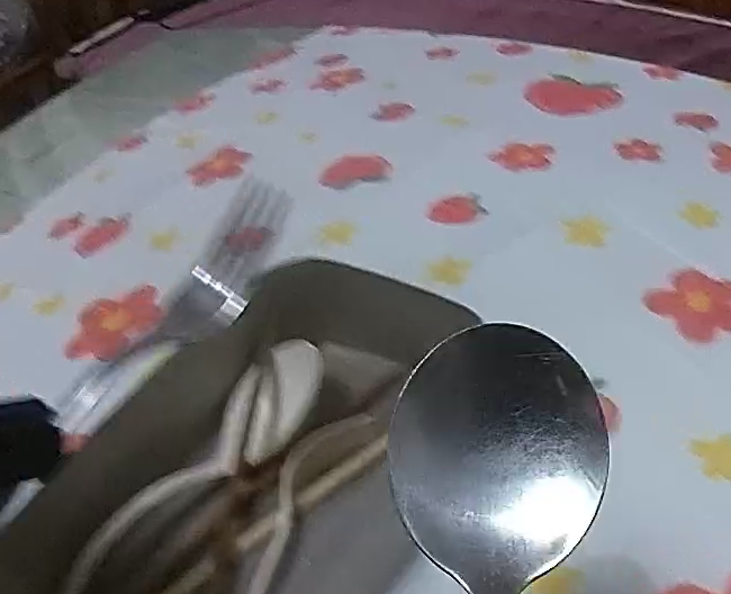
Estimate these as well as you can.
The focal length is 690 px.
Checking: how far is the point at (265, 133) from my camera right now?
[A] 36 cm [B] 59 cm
[B]
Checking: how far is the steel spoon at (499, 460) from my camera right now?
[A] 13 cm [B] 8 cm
[A]
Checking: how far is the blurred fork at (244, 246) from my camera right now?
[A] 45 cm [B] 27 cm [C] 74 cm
[A]
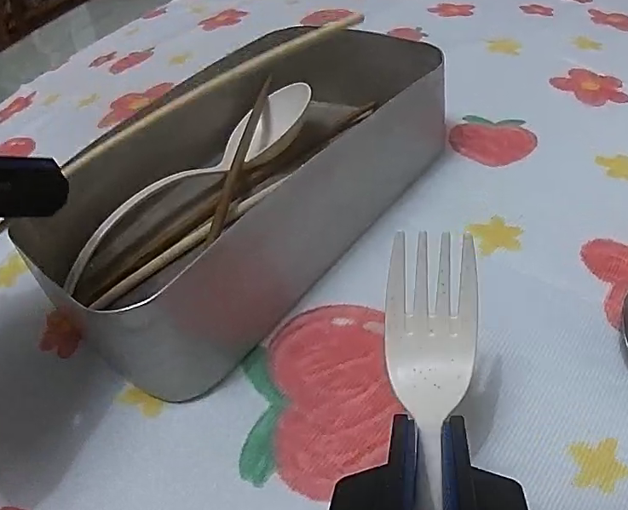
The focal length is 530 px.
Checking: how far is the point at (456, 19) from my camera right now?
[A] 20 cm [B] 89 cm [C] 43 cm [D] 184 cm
[C]
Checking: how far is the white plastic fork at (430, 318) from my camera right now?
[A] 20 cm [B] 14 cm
[B]
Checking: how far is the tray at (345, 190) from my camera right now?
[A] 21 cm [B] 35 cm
[A]
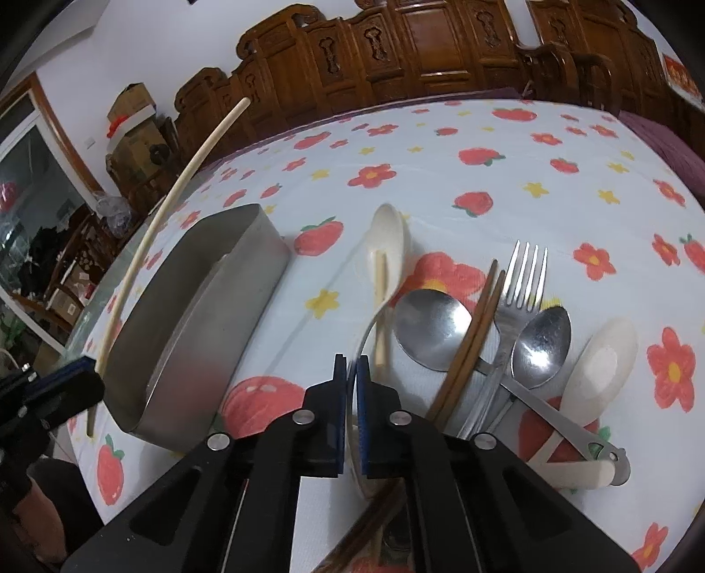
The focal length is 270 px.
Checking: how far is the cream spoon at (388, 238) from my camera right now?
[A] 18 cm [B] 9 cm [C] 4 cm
[A]
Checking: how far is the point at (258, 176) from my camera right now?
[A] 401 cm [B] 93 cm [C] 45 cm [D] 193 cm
[C]
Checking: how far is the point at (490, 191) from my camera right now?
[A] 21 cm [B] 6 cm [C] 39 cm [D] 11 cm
[A]
